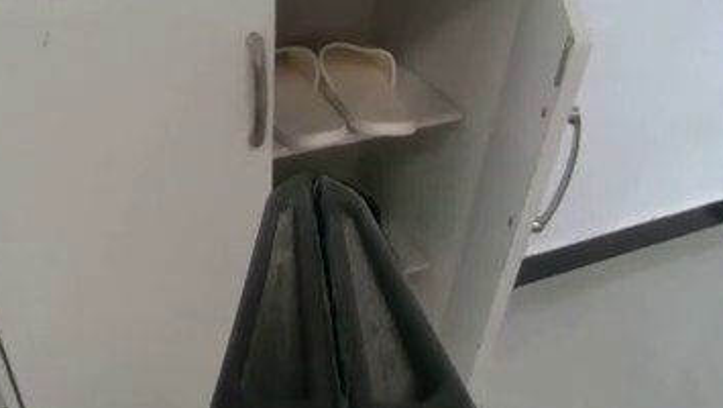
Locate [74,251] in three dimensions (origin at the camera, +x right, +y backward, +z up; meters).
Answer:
(-0.262, -0.583, -0.044)

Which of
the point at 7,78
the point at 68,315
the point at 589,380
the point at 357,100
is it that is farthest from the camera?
the point at 589,380

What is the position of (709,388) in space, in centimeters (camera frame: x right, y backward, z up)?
(67.8, -142.3, -36.6)

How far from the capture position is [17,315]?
598 mm

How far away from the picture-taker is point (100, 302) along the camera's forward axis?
2.082 ft

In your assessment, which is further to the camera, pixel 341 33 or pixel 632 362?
pixel 632 362

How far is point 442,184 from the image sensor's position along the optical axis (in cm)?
85.6

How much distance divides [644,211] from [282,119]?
1.163 m

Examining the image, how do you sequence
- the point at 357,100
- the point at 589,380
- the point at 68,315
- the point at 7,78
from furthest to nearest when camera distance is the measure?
1. the point at 589,380
2. the point at 357,100
3. the point at 68,315
4. the point at 7,78

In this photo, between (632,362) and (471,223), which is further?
(632,362)

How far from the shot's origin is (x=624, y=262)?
5.348 ft

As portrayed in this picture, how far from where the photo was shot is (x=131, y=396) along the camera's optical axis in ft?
2.433

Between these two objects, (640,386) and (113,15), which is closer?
(113,15)

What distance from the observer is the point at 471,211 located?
824 millimetres

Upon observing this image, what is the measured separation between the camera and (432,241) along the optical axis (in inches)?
35.40

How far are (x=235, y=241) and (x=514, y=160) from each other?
1.017ft

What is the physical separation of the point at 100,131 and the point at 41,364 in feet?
0.924

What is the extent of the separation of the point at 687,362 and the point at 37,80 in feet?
4.564

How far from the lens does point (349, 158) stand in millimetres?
1021

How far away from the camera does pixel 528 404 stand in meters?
1.307

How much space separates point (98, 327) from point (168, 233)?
0.447 feet

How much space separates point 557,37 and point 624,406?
0.927 meters

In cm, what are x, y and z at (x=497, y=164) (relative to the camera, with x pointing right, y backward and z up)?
(14.7, -77.5, 4.3)
